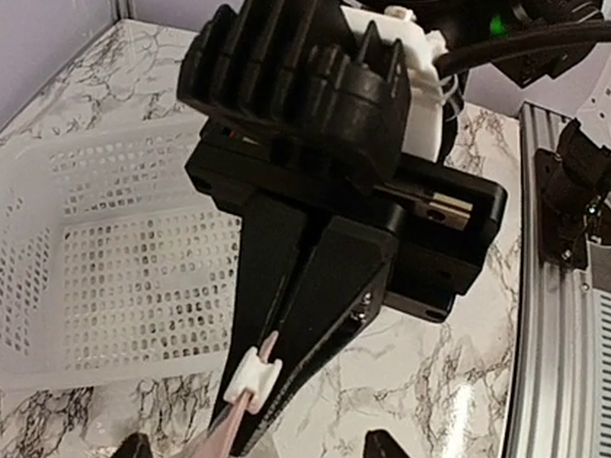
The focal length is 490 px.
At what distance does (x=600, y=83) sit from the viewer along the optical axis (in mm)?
430

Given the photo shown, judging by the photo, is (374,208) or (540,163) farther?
(540,163)

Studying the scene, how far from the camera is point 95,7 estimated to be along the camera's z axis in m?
0.726

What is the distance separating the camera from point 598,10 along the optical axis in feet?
0.613

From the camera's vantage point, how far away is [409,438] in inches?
16.30

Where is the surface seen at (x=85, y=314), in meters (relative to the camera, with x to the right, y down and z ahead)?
(-0.216, 0.087, 0.446)

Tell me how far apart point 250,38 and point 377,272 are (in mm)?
81

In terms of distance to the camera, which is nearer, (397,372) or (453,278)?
(453,278)

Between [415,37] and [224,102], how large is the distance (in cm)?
4.3

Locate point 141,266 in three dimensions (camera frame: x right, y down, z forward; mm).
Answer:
(-169, 40, 488)

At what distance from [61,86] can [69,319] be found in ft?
1.299

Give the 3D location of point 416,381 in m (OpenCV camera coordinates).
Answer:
(0.108, 0.146, 0.448)

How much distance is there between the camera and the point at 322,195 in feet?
0.461

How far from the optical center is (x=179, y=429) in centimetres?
39.7

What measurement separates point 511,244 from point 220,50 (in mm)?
557

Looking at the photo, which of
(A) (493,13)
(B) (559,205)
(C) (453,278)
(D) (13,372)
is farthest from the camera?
(B) (559,205)

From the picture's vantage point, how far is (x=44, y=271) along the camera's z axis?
44.8cm

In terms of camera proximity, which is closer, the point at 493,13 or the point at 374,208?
the point at 374,208

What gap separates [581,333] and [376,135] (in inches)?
20.91

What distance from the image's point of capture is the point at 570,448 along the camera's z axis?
413 mm

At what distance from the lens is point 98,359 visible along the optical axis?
0.421 metres

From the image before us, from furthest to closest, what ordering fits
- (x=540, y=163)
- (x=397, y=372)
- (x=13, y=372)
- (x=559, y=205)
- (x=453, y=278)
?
1. (x=540, y=163)
2. (x=559, y=205)
3. (x=397, y=372)
4. (x=13, y=372)
5. (x=453, y=278)

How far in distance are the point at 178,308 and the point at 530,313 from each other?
0.376m
